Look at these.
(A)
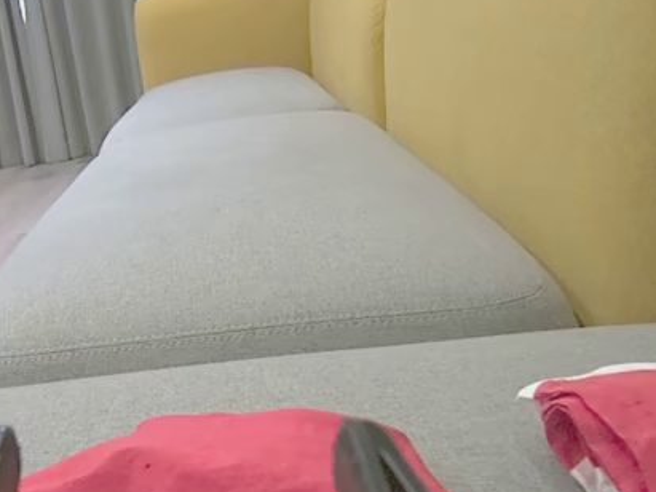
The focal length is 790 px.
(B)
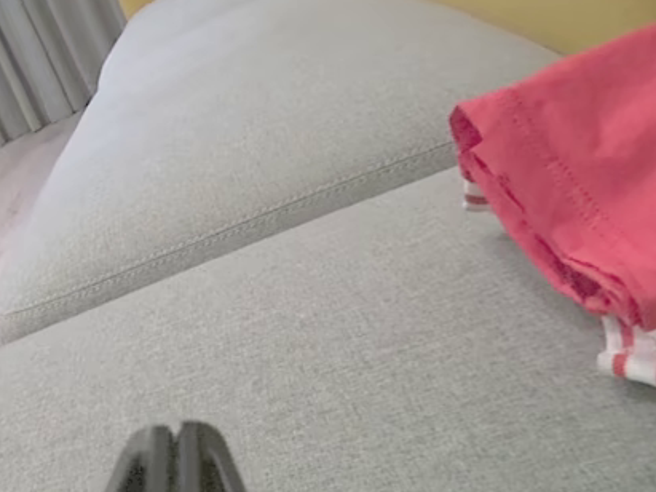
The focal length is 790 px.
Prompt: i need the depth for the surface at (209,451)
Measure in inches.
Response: 3.7 inches

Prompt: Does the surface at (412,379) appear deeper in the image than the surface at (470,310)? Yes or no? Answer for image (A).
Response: no

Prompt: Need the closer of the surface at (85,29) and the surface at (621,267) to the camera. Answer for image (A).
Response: the surface at (621,267)

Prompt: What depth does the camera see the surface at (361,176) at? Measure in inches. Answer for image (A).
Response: 37.9 inches

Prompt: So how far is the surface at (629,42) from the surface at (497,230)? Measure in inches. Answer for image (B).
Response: 3.5 inches

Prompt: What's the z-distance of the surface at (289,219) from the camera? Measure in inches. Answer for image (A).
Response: 31.4 inches

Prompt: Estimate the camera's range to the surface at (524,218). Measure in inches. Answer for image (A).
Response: 32.9 inches

